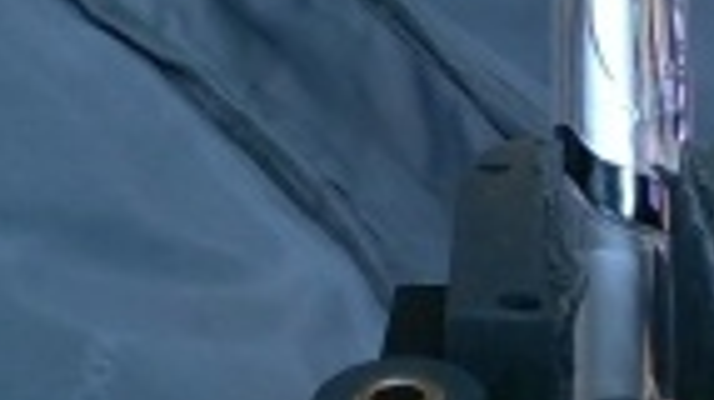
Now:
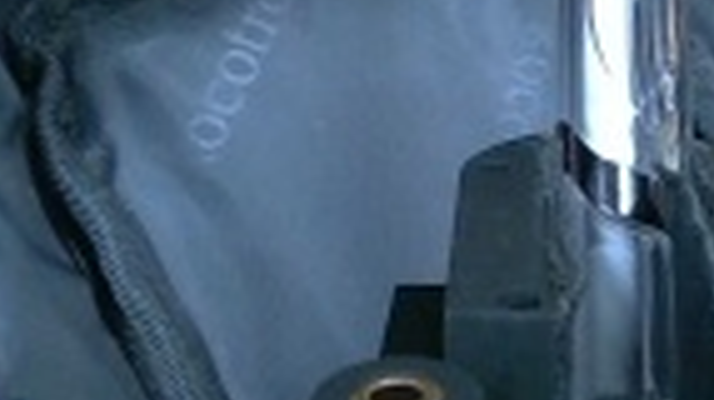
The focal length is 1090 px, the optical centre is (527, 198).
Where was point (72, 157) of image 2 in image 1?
out of view
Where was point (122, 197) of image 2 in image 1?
out of view
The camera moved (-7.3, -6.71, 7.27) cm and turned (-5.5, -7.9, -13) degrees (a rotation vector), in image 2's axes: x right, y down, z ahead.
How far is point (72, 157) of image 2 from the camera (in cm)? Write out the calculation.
Same point in image 1: out of view, so can't triangulate
Depth by eye ≈ 14.1 cm
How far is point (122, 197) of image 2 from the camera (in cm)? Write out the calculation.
Same point in image 1: out of view, so can't triangulate
Depth by eye ≈ 14.3 cm
